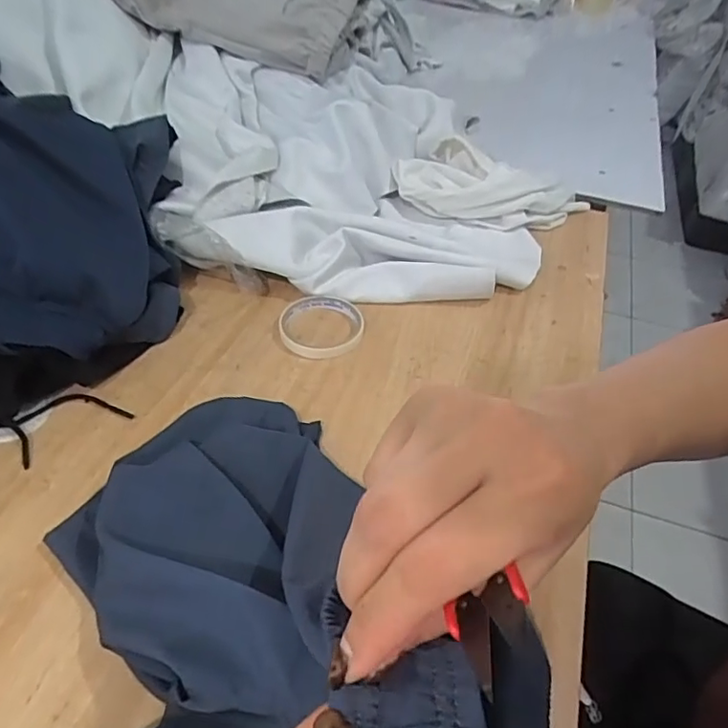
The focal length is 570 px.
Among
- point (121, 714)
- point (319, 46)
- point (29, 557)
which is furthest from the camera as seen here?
point (319, 46)

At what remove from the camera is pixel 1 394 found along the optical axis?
18.94 inches

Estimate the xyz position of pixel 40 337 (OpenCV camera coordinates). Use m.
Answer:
(-0.260, -0.022, 0.454)

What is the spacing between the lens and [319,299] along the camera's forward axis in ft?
2.054

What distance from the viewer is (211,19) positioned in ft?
2.619

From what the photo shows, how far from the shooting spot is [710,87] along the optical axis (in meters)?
2.349

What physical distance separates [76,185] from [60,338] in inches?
6.98

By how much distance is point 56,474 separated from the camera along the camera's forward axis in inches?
18.02

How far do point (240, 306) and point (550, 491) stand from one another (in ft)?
1.675

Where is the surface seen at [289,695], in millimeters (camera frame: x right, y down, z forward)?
(-34, 151, 258)

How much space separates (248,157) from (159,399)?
0.338 m

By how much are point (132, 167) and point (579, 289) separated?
52.2 cm

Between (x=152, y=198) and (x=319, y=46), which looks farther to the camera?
(x=319, y=46)

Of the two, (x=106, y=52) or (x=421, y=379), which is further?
(x=106, y=52)

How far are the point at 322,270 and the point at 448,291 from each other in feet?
0.463

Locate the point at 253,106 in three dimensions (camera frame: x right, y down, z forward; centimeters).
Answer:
(-15.1, -35.0, 76.5)

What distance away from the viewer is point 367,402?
52.7 cm

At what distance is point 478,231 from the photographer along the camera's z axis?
0.747 m

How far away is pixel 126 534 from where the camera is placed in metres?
0.380

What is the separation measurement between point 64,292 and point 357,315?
11.12 inches

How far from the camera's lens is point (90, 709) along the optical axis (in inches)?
13.53

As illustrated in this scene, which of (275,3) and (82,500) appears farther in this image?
(275,3)

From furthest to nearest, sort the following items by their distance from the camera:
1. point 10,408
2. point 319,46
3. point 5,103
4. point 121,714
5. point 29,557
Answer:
point 319,46, point 5,103, point 10,408, point 29,557, point 121,714
